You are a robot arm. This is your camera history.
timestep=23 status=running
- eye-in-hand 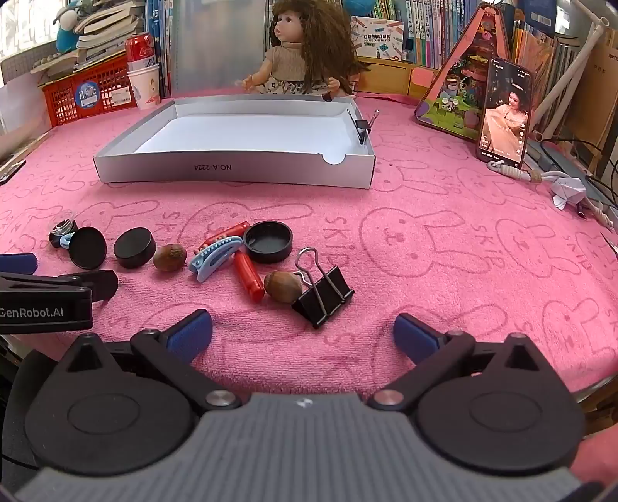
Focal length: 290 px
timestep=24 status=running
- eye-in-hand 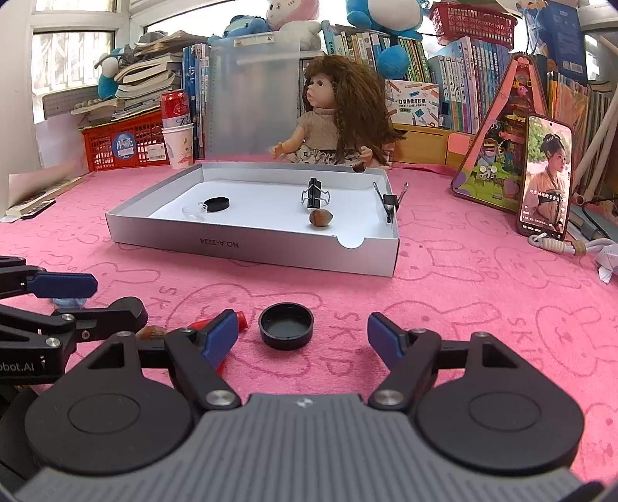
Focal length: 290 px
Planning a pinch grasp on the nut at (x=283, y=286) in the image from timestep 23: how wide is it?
2.3 centimeters
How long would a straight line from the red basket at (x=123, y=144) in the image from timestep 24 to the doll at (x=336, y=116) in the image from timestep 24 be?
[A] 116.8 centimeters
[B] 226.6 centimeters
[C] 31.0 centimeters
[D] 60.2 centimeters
[D]
